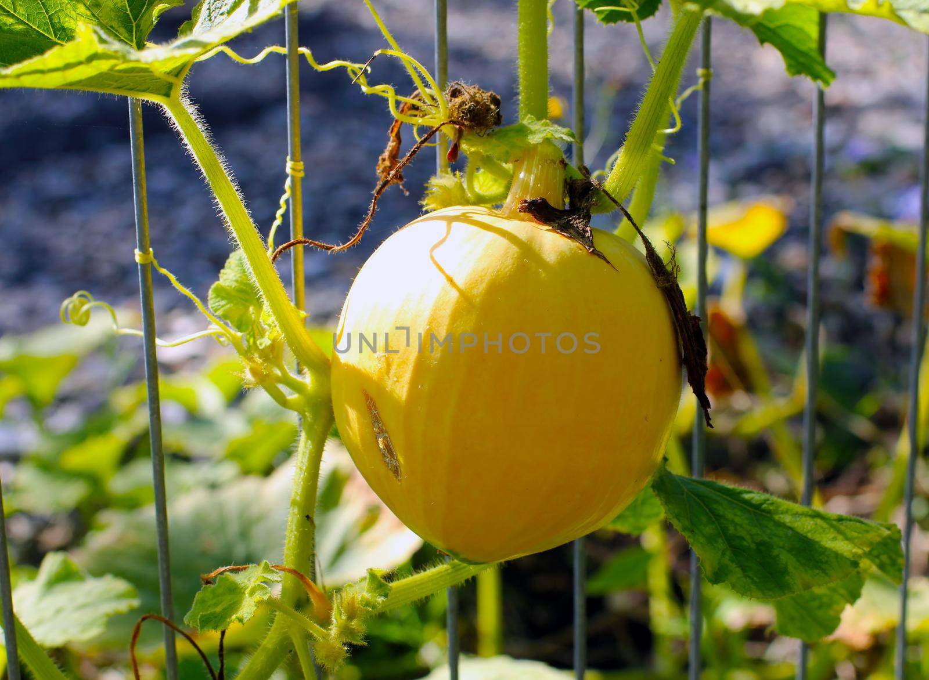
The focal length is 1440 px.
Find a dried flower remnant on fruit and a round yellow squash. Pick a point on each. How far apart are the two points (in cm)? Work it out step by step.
Dried flower remnant on fruit: at (656, 264), depth ≈ 55.9 cm
Round yellow squash: at (504, 380), depth ≈ 52.3 cm
Gap across the image ≈ 7.5 cm
Depth gap = 55.9 - 52.3 = 3.6 cm
Distance = √(gap across the image² + depth gap²) = √(7.5² + 3.6²) = 8.3 cm
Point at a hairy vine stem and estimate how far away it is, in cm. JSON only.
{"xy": [251, 243], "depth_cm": 57.5}
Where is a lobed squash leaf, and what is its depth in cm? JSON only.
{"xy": [780, 549], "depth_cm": 61.6}
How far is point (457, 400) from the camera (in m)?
0.527
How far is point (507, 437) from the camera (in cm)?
52.5
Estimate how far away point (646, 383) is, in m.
0.540
